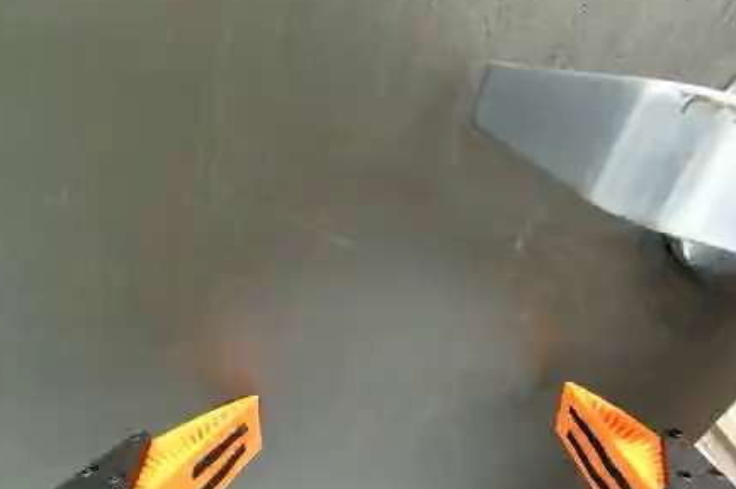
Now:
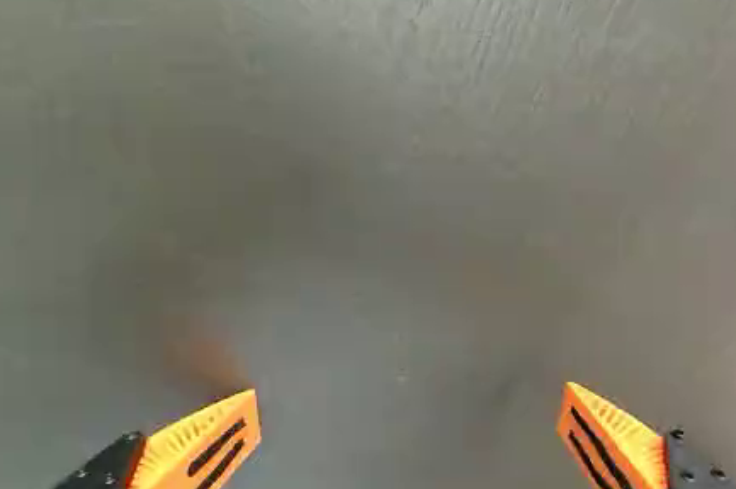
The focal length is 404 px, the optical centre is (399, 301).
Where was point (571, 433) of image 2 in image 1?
on the gripper
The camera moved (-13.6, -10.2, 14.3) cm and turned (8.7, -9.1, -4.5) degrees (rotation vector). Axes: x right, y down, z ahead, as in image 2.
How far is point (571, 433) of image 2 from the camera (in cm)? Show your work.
In image 1: it moves with the camera, so can't triangulate
Depth by eye: about 17.2 cm
